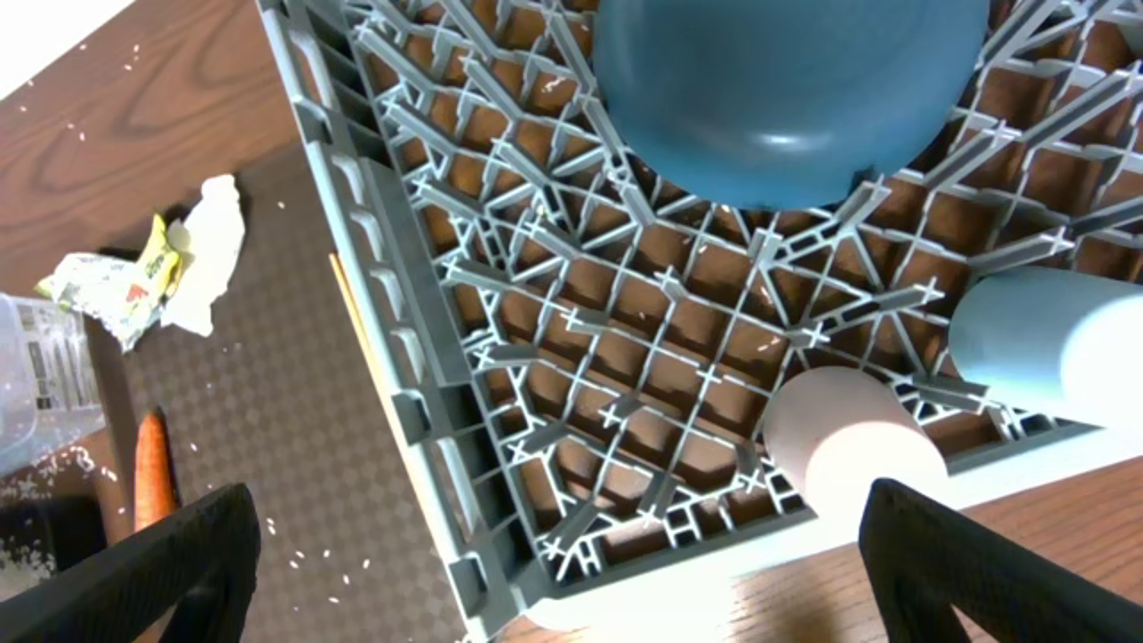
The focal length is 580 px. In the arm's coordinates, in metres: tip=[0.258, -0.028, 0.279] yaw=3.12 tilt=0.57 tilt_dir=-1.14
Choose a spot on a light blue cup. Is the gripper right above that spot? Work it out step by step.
Light blue cup: at (1045, 331)
Going straight down, the gripper lands at: (687, 407)
Error right in the picture ≈ 0.156 m
Error up in the picture ≈ 0.042 m
Picture right, in the arm's axes = (cos(yaw), sin(yaw)) = (cos(3.12), sin(3.12)) = (-1.000, 0.022)
Picture up, in the arm's axes = (-sin(yaw), cos(yaw)) = (-0.022, -1.000)
Move = error right * picture right + error up * picture up = 0.156 * (-1.000, 0.022) + 0.042 * (-0.022, -1.000) = (-0.157, -0.039) m
Goal = tip + move = (0.258, -0.028) + (-0.157, -0.039) = (0.101, -0.067) m
Distance to move = sqrt((-0.157)^2 + (-0.039)^2) = 0.162 m
Lined up (within 0.02 m)? 0.162 >= 0.02, so no
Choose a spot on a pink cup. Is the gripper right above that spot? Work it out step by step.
Pink cup: at (843, 436)
Going straight down, the gripper lands at: (687, 407)
Error right in the picture ≈ 0.074 m
Error up in the picture ≈ -0.003 m
Picture right, in the arm's axes = (cos(yaw), sin(yaw)) = (cos(3.12), sin(3.12)) = (-1.000, 0.022)
Picture up, in the arm's axes = (-sin(yaw), cos(yaw)) = (-0.022, -1.000)
Move = error right * picture right + error up * picture up = 0.074 * (-1.000, 0.022) + (-0.003) * (-0.022, -1.000) = (-0.074, 0.005) m
Goal = tip + move = (0.258, -0.028) + (-0.074, 0.005) = (0.184, -0.023) m
Distance to move = sqrt((-0.074)^2 + 0.005^2) = 0.074 m
Lined up (within 0.02 m)? 0.074 >= 0.02, so no
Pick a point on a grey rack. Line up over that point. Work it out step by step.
Grey rack: at (509, 265)
Going straight down, the gripper lands at: (687, 407)
Error right in the picture ≈ -0.116 m
Error up in the picture ≈ 0.094 m
Picture right, in the arm's axes = (cos(yaw), sin(yaw)) = (cos(3.12), sin(3.12)) = (-1.000, 0.022)
Picture up, in the arm's axes = (-sin(yaw), cos(yaw)) = (-0.022, -1.000)
Move = error right * picture right + error up * picture up = -0.116 * (-1.000, 0.022) + 0.094 * (-0.022, -1.000) = (0.114, -0.097) m
Goal = tip + move = (0.258, -0.028) + (0.114, -0.097) = (0.372, -0.125) m
Distance to move = sqrt(0.114^2 + (-0.097)^2) = 0.150 m
Lined up before the move (within 0.02 m)? 0.150 >= 0.02, so no
